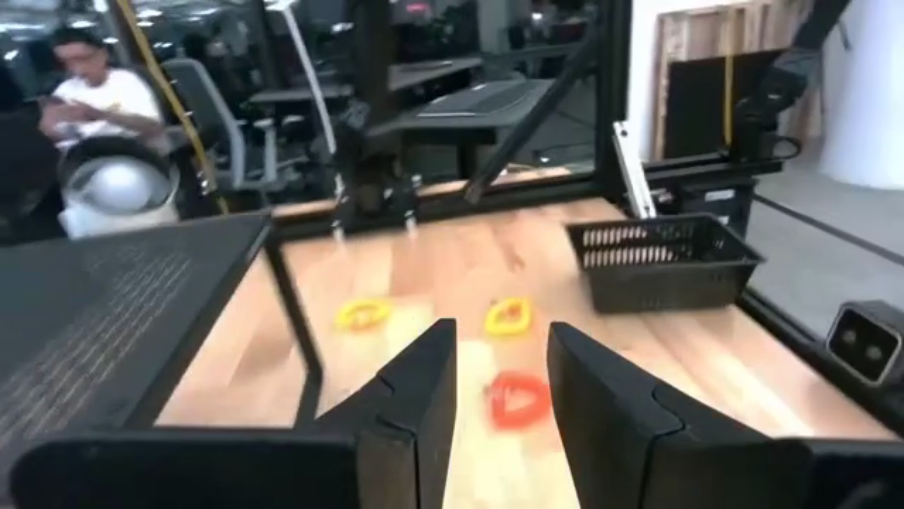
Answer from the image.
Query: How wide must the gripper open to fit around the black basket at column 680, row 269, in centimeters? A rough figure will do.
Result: Approximately 15 centimeters.
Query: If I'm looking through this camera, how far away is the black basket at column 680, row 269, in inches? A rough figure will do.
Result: Approximately 16 inches.
